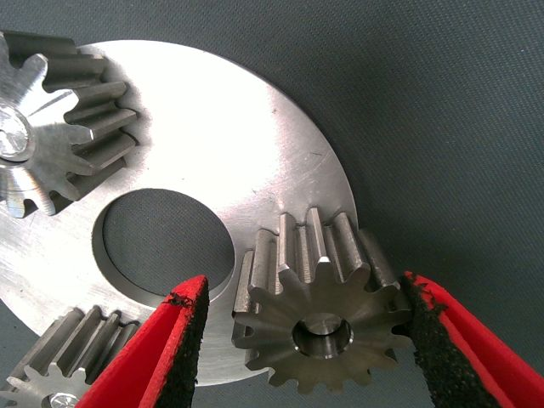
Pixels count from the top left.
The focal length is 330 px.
Is the spot at pixel x=190, y=337 less than 15cm out from the lens? Return a boolean.
True

Is the spot at pixel x=48, y=155 less than 5cm out from the lens? Return a boolean.
False

Is the spot at pixel x=371, y=285 less than 10cm out from the lens? Return a boolean.
True

Is the spot at pixel x=239, y=178 less than 20cm out from the lens? Return a boolean.
True

Is the spot at pixel x=368, y=175 less than 6cm out from the lens? Return a boolean.
False

